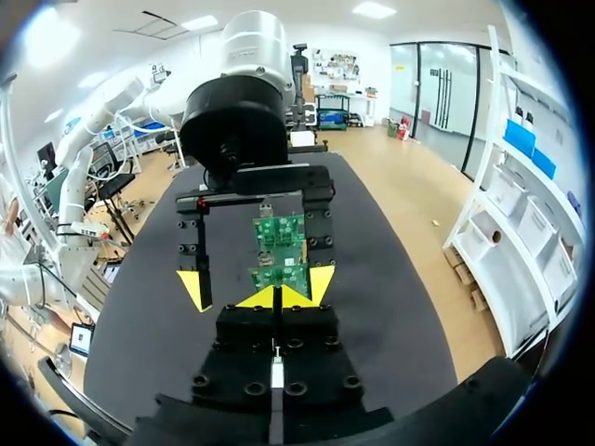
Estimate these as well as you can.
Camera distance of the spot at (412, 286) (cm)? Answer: 29.1 centimeters
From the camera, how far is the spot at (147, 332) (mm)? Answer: 245 millimeters
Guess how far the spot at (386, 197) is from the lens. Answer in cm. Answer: 174.8 centimeters
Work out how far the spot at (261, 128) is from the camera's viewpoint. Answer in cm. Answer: 10.3 centimeters
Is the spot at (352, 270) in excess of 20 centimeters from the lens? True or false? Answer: true
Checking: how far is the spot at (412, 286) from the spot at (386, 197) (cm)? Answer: 167.1 centimeters
